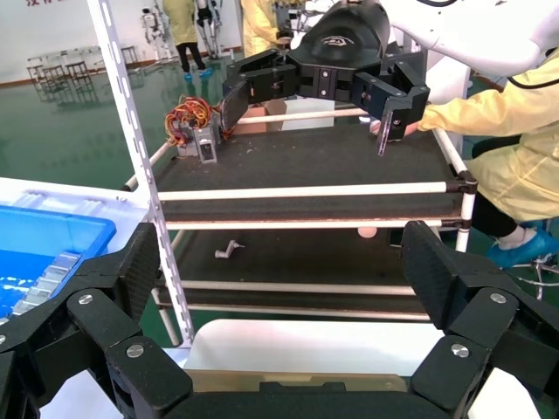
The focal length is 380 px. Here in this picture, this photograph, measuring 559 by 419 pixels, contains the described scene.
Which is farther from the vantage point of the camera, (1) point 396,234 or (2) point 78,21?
(2) point 78,21

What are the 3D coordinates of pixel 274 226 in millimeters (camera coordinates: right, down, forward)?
(-17, 52, 1161)

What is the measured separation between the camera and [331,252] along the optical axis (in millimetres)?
1506

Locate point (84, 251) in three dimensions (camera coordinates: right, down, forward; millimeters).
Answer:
(-275, 60, 517)

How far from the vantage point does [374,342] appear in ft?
2.42

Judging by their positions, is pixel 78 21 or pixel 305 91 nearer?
pixel 305 91

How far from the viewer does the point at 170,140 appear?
1.54 meters

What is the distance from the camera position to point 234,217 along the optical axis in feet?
3.86

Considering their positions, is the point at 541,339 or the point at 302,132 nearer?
the point at 541,339

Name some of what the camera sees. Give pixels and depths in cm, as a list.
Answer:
- seated person (558,131): 100.7 cm

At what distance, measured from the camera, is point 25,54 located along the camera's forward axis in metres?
5.06

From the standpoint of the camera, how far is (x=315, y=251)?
1.52 meters

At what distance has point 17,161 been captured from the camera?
3.46 meters

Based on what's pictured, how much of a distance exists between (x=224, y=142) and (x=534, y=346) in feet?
5.36

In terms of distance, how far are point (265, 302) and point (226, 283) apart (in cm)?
16.1

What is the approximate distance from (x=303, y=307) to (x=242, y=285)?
23.1 cm

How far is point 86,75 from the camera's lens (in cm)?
529.7

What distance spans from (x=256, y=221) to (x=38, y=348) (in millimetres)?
1073
